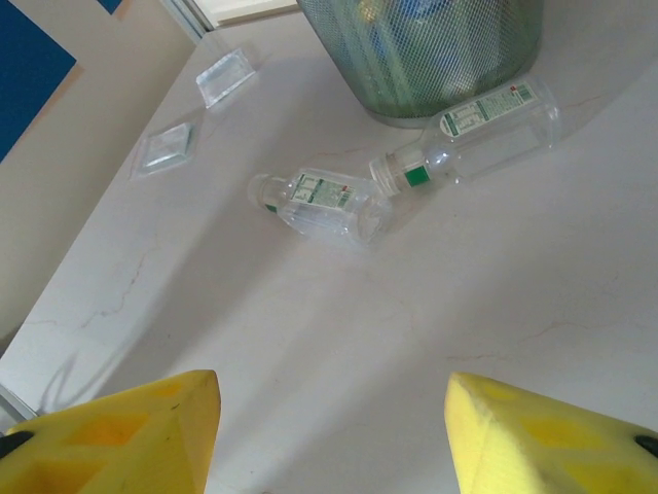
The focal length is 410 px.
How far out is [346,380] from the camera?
347mm

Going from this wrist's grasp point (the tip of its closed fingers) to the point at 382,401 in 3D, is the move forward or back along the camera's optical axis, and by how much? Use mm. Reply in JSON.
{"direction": "forward", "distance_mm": 231}

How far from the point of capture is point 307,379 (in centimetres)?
36.4

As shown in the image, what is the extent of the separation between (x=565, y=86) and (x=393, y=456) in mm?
369

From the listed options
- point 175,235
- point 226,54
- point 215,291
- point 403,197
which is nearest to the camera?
point 403,197

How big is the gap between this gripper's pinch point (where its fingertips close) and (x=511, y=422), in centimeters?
4.0

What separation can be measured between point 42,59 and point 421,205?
64.3 centimetres

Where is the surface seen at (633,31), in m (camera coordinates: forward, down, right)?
(0.380, -0.204, 0.291)

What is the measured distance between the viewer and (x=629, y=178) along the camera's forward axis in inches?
12.61

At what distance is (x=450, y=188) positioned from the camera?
38.9 cm

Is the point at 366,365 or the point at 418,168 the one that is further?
the point at 418,168

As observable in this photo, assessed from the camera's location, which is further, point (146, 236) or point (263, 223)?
point (146, 236)

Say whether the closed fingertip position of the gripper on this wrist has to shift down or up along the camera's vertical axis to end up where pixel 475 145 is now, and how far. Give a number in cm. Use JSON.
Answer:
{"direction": "up", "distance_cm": 12.1}

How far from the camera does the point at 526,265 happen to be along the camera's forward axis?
12.78 inches

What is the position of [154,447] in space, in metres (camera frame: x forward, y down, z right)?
(0.062, 0.031, -0.027)

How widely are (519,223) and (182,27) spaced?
78.6 cm

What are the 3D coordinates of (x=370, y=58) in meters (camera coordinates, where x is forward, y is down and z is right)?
(0.372, -0.175, 0.040)

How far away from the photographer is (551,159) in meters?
0.357

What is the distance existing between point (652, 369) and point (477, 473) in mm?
262

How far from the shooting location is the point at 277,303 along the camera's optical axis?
418 millimetres

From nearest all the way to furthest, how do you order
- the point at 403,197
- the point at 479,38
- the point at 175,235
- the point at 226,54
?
the point at 479,38 → the point at 403,197 → the point at 175,235 → the point at 226,54

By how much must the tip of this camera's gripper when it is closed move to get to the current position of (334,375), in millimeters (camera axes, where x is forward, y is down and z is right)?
(260, 79, 5)

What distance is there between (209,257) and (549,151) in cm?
38.3

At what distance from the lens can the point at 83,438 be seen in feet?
0.220

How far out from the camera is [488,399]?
0.076m

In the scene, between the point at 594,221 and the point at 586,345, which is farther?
the point at 594,221

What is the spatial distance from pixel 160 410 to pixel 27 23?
77.8cm
